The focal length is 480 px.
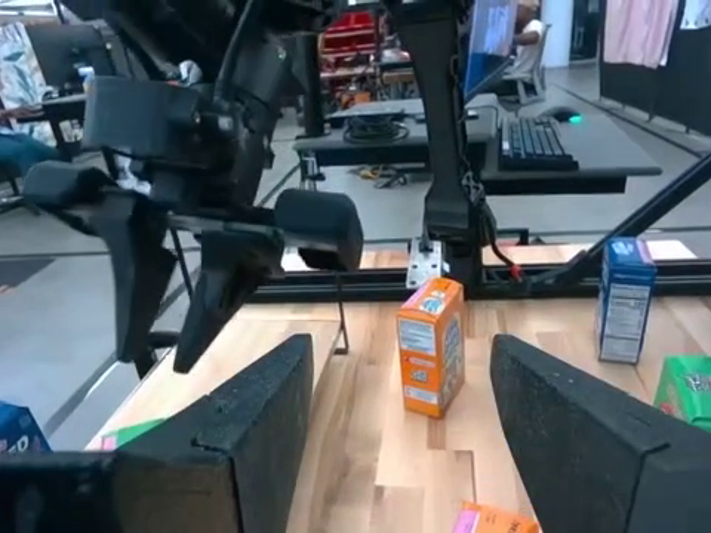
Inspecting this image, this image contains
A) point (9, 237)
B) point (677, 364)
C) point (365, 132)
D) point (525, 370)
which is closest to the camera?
point (525, 370)

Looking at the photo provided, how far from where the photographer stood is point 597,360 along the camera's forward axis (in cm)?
54.0

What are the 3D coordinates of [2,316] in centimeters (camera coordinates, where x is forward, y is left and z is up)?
(267.4, 197.7, -27.8)

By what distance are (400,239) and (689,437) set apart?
2.97 metres

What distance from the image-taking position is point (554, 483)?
7.7 centimetres

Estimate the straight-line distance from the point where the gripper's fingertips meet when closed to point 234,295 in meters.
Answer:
0.17

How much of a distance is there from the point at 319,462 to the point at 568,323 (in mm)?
363

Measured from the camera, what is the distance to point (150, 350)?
0.62 m

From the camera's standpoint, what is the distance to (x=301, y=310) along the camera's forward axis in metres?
0.71

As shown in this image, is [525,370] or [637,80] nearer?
[525,370]

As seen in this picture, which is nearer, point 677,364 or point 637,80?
point 677,364

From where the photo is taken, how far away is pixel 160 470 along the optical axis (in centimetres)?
4.2

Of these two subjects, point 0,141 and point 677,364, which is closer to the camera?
point 677,364

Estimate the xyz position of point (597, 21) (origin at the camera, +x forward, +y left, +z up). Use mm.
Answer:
(5372, -2735, 2768)

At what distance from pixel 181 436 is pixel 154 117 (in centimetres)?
18.2

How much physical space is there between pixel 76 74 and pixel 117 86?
177.81 inches

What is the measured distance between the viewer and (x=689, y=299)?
62.9cm

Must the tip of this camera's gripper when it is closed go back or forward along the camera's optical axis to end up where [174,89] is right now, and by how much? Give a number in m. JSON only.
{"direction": "forward", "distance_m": 0.098}

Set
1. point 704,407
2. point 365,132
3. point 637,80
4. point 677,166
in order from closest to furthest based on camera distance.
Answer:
point 704,407 → point 365,132 → point 677,166 → point 637,80

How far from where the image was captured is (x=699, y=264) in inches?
26.28

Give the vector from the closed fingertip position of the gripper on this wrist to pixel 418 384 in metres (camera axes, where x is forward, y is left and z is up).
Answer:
(0.367, -0.052, -0.097)

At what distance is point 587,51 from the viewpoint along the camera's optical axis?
18.347ft

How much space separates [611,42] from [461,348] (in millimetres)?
6178

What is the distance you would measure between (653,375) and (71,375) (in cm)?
226.6

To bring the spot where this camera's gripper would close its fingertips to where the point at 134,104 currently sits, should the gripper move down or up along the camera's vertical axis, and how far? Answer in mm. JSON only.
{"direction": "up", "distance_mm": 91}

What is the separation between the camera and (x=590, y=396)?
0.241 ft

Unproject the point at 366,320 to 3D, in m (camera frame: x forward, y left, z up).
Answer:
(0.669, -0.016, -0.075)
